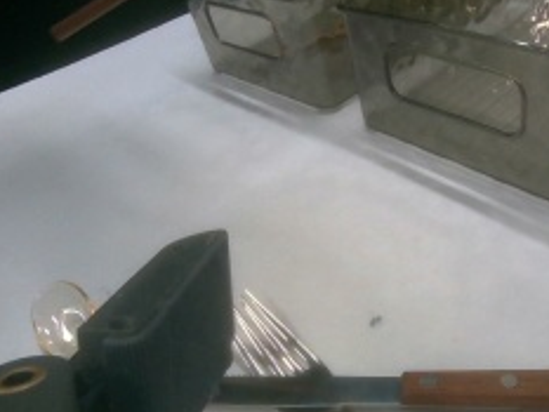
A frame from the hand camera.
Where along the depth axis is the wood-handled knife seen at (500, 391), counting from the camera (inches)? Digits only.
6.2

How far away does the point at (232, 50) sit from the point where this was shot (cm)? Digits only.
39.7

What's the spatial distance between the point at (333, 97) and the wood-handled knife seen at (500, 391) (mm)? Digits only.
229

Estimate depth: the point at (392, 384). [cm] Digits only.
17.6

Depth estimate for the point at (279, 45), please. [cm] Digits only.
34.3

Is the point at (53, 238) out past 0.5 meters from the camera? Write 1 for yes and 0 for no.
0

